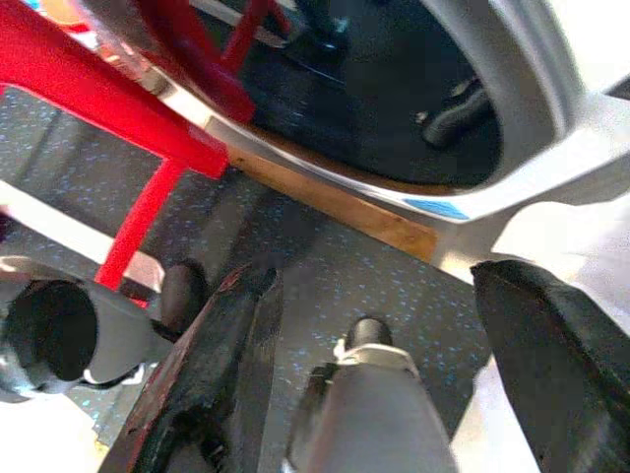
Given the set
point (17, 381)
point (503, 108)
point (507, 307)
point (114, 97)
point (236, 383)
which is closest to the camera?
point (236, 383)

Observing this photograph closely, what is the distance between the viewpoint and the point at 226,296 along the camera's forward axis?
2.93 inches

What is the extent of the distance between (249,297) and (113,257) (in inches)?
20.07

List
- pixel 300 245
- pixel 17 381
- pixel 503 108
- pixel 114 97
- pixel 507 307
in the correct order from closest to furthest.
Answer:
pixel 507 307
pixel 503 108
pixel 17 381
pixel 114 97
pixel 300 245

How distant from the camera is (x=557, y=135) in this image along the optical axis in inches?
8.17

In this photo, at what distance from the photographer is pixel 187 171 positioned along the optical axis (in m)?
0.645

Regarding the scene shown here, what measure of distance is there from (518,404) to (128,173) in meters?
0.678

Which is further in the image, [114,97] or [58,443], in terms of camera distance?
[58,443]

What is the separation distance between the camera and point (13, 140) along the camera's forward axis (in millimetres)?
660

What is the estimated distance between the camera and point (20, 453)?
665mm

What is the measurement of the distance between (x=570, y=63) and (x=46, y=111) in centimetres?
76.0

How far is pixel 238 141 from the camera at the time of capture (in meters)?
0.696

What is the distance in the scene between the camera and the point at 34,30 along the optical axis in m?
0.307

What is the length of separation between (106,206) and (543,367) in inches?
27.34

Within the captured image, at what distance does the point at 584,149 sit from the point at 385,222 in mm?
420

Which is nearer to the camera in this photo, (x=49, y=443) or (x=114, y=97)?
(x=114, y=97)

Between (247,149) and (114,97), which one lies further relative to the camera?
(247,149)

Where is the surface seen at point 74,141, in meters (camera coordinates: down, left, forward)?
(-0.151, 0.406, 0.651)

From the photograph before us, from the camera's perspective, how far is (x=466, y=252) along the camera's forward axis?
664 mm

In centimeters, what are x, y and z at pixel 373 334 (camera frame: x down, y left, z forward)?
(14.5, -7.9, 56.2)

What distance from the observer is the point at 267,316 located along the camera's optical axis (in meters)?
0.080

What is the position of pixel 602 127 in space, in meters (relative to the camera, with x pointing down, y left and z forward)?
(-0.059, -0.160, 0.221)
